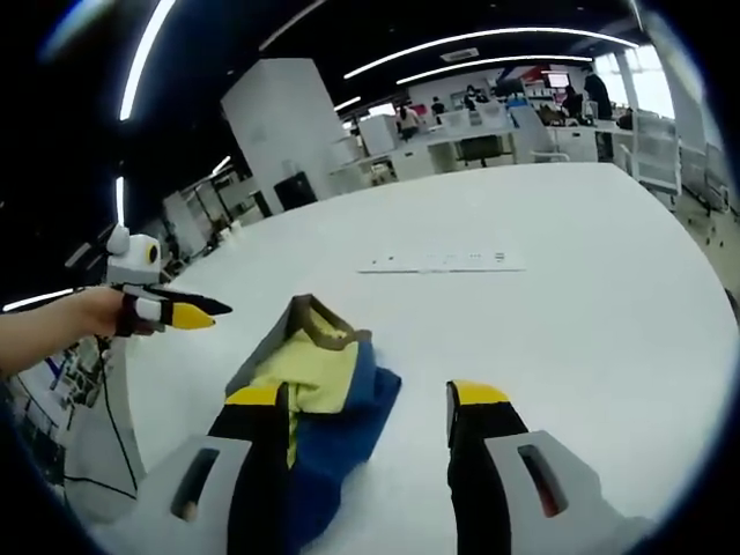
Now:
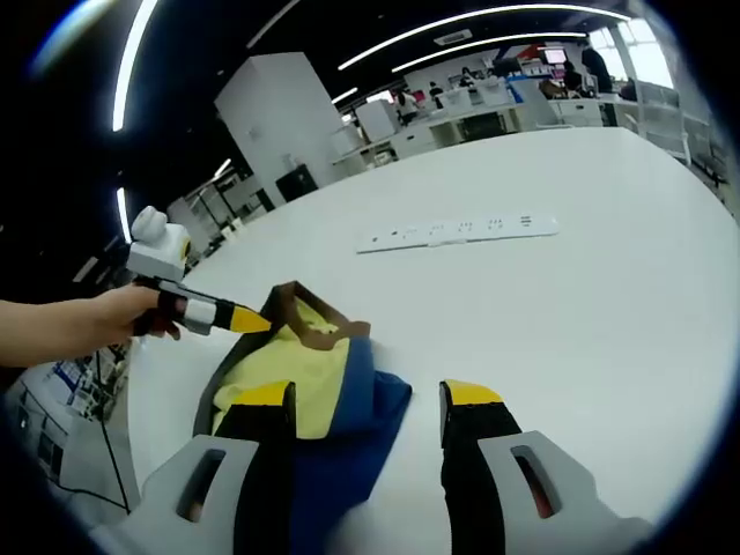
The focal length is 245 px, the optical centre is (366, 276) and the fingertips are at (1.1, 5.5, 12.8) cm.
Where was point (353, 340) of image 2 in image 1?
[360, 343]
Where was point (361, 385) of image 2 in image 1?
[366, 376]
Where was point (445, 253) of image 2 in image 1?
[440, 278]
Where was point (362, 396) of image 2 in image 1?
[367, 383]
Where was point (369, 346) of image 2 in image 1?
[372, 348]
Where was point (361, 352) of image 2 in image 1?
[366, 352]
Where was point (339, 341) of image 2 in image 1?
[349, 344]
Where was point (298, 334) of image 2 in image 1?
[312, 337]
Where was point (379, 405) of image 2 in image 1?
[378, 391]
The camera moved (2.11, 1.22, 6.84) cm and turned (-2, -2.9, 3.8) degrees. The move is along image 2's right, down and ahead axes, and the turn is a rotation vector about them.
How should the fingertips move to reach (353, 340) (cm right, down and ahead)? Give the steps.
Match in image 1: (360, 343)
Lens distortion: small
Corrected for the turn = (360, 343) rotated by (2, 2.9, -3.8) degrees = (377, 334)
Parallax in x = 377 - 353 = 24 px
Pixels from centre = 377 - 366 = 11 px
Depth = (focal length * move right - pixels from centre * move ahead) / parallax = (245 * 2.11 - 11 * 6.84) / 24 = (516.95 - 75.24) / 24 = 441.71 / 24 = 18.4 cm
Right of the camera = (x - centre x) * depth / focal length = (353 - 366) * 18.4 / 245 = -1.0 cm
Down from the camera = (y - centre y) * depth / focal length = (340 - 276) * 18.4 / 245 = 4.8 cm
From the fingertips = (right, down, depth) - fingertips = (-1.0, 4.8, 18.4) - (1.1, 5.5, 12.8) = (-2.1, -0.7, 5.6) cm
Between the fingers? no
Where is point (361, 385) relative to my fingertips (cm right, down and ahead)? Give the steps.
Match in image 1: (366, 376)
Lens distortion: small
Corrected for the turn = (366, 376) rotated by (2, 2.9, -3.8) degrees = (385, 366)
Parallax in x = 385 - 361 = 24 px
Pixels from centre = 385 - 366 = 19 px
Depth = (focal length * move right - pixels from centre * move ahead) / parallax = (245 * 2.11 - 19 * 6.84) / 24 = (516.95 - 129.96) / 24 = 386.99 / 24 = 16.1 cm
Right of the camera: about -0.4 cm
Down from the camera: about 7.7 cm
From the fingertips = (right, down, depth) - fingertips = (-0.4, 7.7, 16.1) - (1.1, 5.5, 12.8) = (-1.5, 2.2, 3.3) cm
Between the fingers? no
